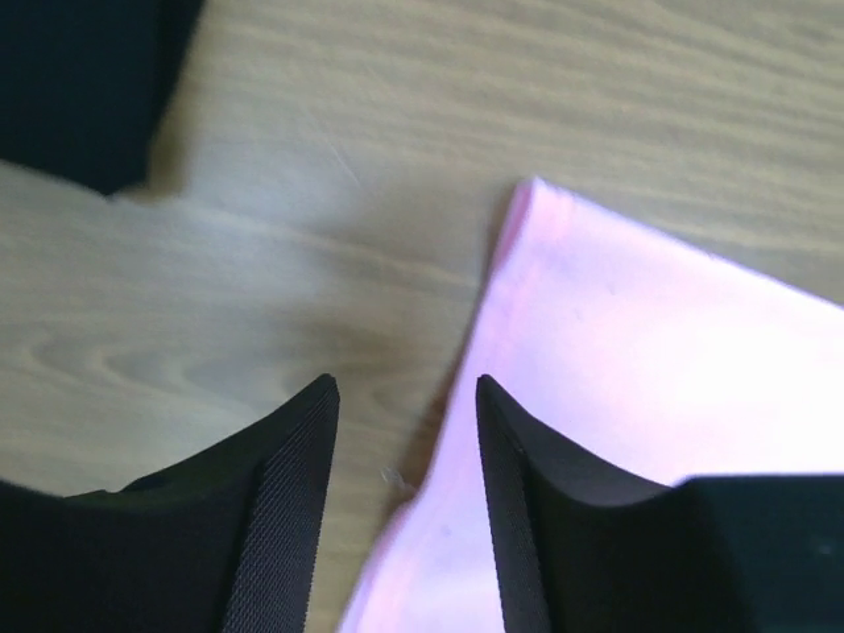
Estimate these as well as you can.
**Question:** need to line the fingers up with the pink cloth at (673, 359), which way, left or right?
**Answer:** I'd say right.

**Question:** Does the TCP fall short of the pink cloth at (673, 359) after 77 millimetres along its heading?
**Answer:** Nope

